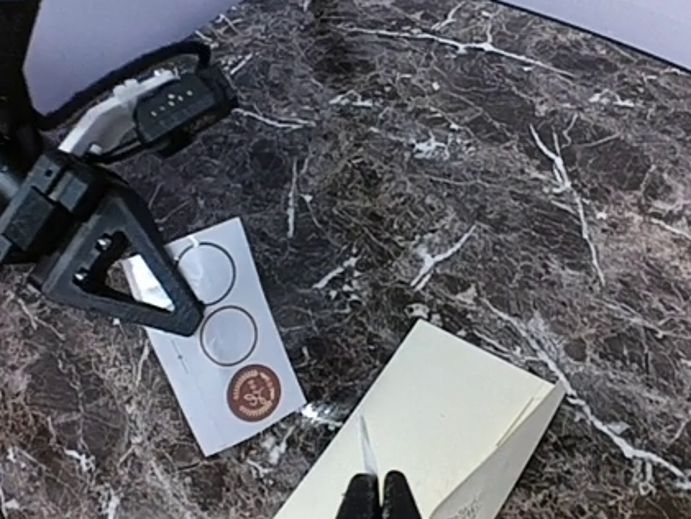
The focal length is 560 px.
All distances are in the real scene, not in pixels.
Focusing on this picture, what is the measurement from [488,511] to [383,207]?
0.245 metres

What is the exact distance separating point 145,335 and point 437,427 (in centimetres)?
23.0

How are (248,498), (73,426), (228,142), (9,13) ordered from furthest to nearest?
(228,142)
(73,426)
(248,498)
(9,13)

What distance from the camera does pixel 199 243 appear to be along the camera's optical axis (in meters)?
0.274

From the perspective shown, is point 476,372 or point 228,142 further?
point 228,142

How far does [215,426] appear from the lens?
0.279m

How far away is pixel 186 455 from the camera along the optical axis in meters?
0.355

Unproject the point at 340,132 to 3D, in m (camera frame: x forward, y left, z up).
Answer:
(0.508, 0.005, 0.117)

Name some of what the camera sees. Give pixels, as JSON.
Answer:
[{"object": "letter", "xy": [463, 516]}]

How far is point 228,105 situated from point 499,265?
225 mm

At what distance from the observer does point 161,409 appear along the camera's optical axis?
377 mm

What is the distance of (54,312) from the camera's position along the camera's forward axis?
1.465ft

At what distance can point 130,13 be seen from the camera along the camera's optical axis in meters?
0.647

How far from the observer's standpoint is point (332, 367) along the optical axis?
0.375 m

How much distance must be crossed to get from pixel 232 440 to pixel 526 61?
0.449 metres

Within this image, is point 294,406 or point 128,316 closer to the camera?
point 128,316

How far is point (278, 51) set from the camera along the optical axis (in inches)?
23.98

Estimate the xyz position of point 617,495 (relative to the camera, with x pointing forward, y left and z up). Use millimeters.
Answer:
(286, -157, -142)
